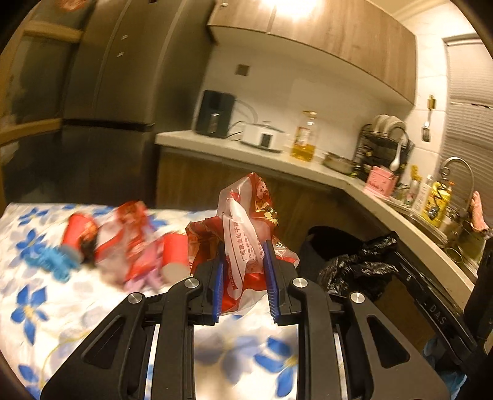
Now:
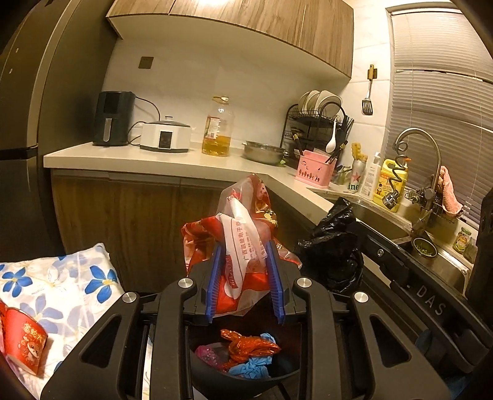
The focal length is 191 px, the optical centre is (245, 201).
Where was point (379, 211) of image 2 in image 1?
[425, 224]
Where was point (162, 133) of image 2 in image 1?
[263, 134]
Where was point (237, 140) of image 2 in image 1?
[319, 150]
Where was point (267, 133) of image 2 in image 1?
[343, 147]
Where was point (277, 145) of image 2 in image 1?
[350, 158]
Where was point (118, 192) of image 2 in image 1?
[226, 175]
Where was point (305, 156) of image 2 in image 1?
[374, 171]
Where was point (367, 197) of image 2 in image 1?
[417, 212]
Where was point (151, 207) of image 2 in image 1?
hidden
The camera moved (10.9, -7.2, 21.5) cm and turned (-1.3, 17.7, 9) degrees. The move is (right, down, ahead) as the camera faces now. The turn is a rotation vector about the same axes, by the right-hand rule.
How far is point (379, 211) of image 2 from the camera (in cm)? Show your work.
Match in image 1: (425, 224)
Lens distortion: too large to triangulate
Depth: about 69.2 cm
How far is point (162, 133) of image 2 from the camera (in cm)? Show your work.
Match in image 1: (263, 134)
Lens distortion: too large to triangulate
Depth: about 78.8 cm
